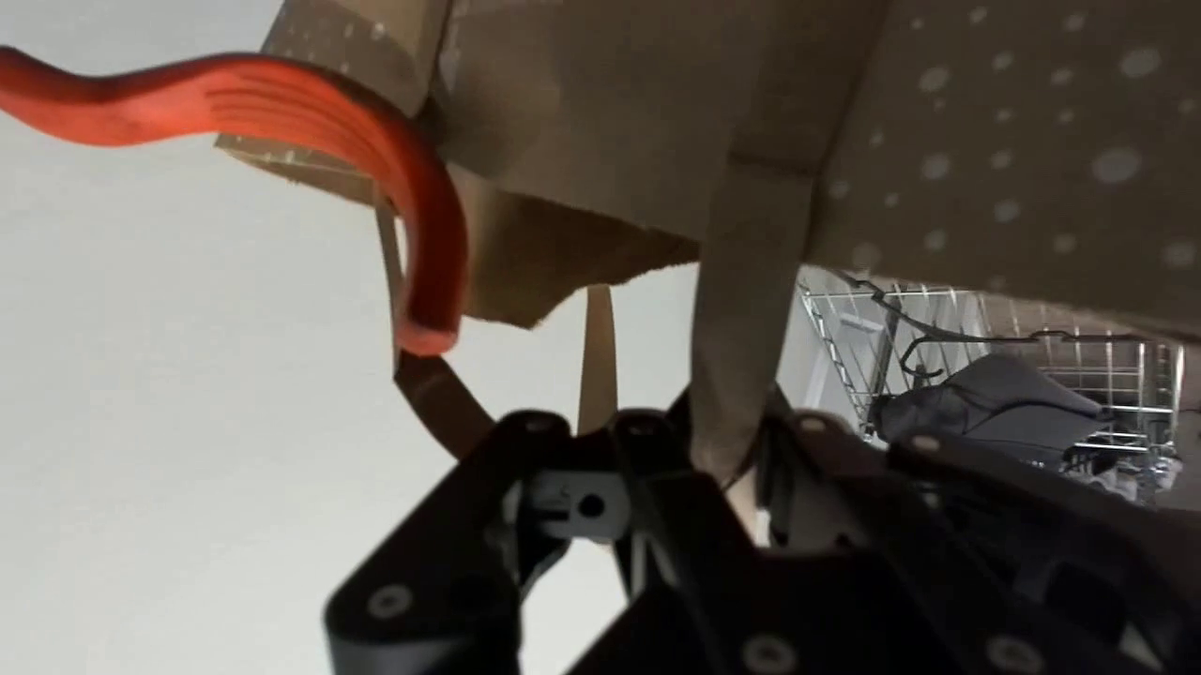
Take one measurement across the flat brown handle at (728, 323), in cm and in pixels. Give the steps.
True size ≈ 1.7 cm
Endpoints: (692, 316), (785, 336)
Apparent size = √((785 − 692)² + (336 − 316)²) = 95 px
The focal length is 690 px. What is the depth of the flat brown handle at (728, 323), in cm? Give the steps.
Distance = focal length × true size ÷ apparent size = 690 × 1.7 ÷ 95 = 12.3 cm
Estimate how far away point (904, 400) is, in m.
1.00
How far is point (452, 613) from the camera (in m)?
0.09
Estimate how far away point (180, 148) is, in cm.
44.4
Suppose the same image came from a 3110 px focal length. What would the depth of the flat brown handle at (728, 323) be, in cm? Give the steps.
Distance = focal length × true size ÷ apparent size = 3110 × 1.7 ÷ 95 = 55.7 cm
